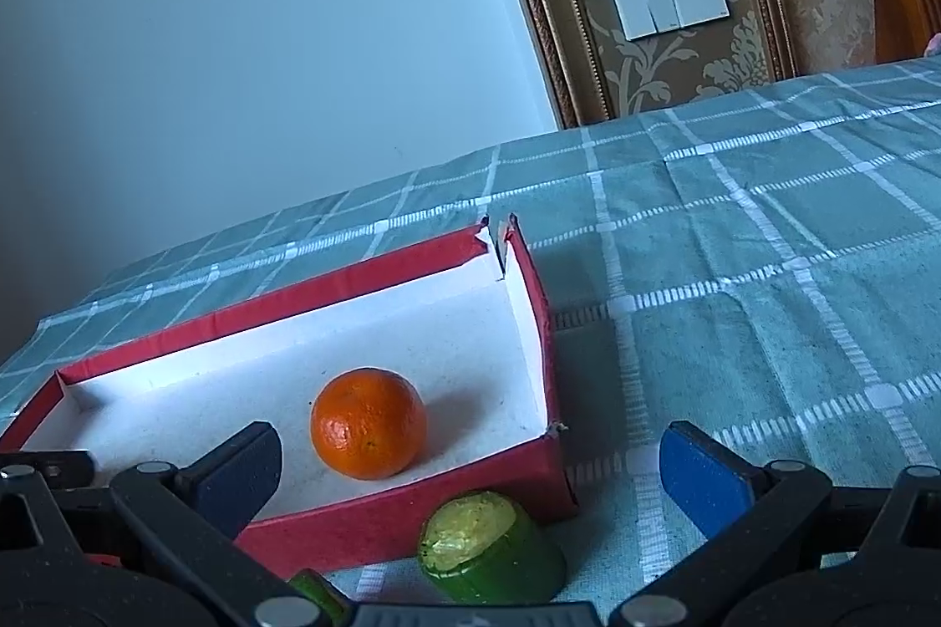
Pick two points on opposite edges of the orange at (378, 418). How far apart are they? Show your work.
Real span ≈ 4.3 cm
Edge pixels: (316, 450), (421, 398)
Apparent span = √((421 − 316)² + (450 − 398)²) = 117 px
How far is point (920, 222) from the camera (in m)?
0.255
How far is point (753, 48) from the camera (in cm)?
81.3
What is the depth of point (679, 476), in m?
0.117
